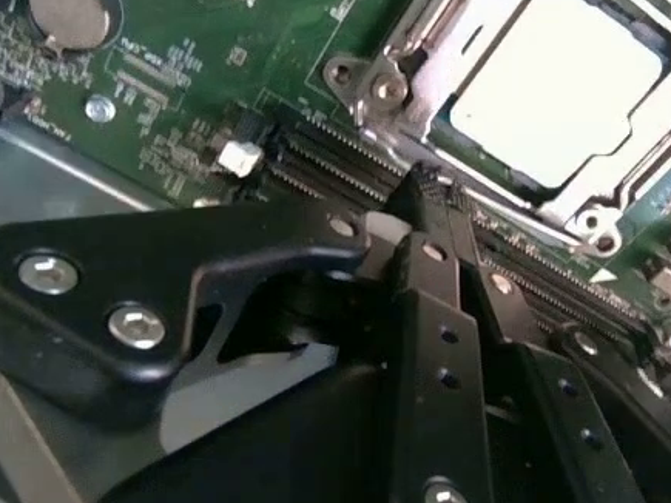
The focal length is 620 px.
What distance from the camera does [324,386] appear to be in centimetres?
8.1

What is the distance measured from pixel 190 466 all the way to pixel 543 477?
45 millimetres

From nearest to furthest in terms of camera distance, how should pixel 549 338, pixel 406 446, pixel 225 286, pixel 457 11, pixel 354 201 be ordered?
pixel 406 446 → pixel 225 286 → pixel 549 338 → pixel 457 11 → pixel 354 201

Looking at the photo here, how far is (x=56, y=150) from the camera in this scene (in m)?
0.182

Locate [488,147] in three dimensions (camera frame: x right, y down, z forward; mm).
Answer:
(41, -28, 161)

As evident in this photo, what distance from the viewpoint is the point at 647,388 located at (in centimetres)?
10.7

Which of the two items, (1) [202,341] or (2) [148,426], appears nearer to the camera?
(2) [148,426]

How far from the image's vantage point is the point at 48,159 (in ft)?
0.591

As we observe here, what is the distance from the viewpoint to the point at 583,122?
0.154 metres

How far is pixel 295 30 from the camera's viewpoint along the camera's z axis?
0.158 m

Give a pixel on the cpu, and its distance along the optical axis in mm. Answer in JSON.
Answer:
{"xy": [551, 68], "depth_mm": 147}

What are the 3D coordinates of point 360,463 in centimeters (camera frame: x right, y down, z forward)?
(0.3, 2.5, 7.2)

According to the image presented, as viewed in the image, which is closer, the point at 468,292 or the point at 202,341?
the point at 202,341

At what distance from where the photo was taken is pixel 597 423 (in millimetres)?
85

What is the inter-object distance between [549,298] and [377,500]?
0.478 ft

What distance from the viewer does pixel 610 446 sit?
0.081 metres

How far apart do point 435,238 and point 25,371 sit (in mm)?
80

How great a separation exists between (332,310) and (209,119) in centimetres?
8.7
